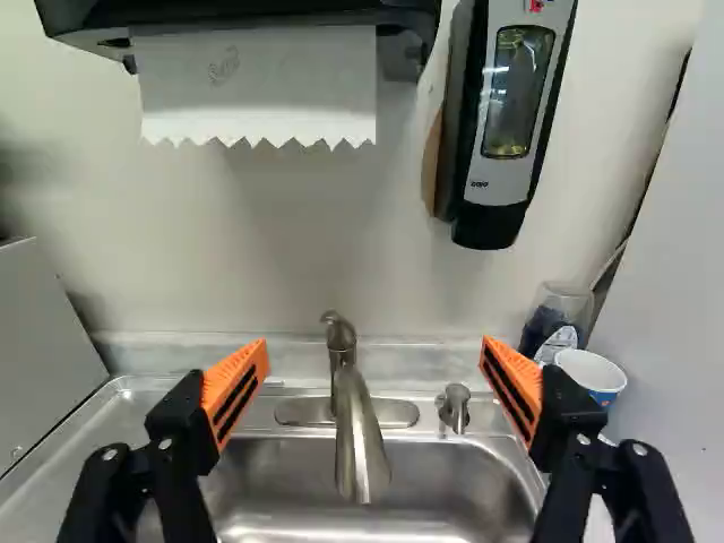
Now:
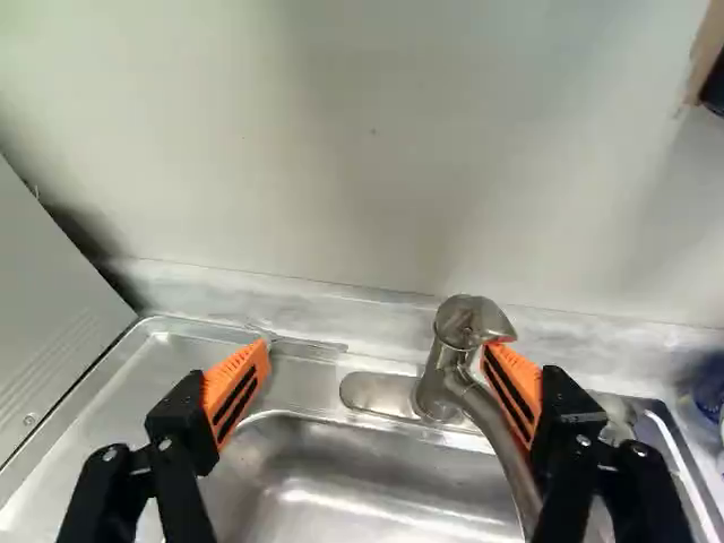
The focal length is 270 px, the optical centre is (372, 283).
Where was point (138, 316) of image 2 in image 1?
[110, 376]
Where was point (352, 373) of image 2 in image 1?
[286, 401]
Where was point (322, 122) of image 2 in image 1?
[256, 233]
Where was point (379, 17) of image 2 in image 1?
[280, 189]
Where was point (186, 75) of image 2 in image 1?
[178, 213]
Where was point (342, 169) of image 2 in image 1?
[269, 256]
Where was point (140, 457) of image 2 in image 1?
on the gripper
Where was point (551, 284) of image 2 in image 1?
[408, 316]
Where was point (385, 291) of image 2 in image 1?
[307, 334]
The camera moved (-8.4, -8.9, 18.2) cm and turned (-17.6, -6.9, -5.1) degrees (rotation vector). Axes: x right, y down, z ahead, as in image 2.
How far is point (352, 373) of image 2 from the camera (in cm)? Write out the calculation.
Match in image 1: (286, 401)
Lens distortion: small
Corrected for the turn = (286, 401) rotated by (17.6, 6.9, 5.1) degrees = (320, 304)
Shift in y = 304 - 373 = -69 px
Pixels from centre = 304 - 283 = 21 px
Depth = (focal length * move down - pixels from centre * move ahead) / shift = (270 * (-8.9) - 21 * 18.2) / (-69) = (-2403 - 382.2) / (-69) = -2785.2 / (-69) = 40.4 cm
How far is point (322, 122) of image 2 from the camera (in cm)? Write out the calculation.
Match in image 1: (256, 233)
Lens distortion: small
Corrected for the turn = (256, 233) rotated by (17.6, 6.9, 5.1) degrees = (291, 134)
Shift in x = 291 - 322 = -31 px
Pixels from centre = 291 - 372 = -81 px
Depth = (focal length * move right - pixels from centre * move ahead) / shift = (270 * (-8.4) - (-81) * 18.2) / (-31) = (-2268 - (-1474.2)) / (-31) = -793.8 / (-31) = 25.6 cm
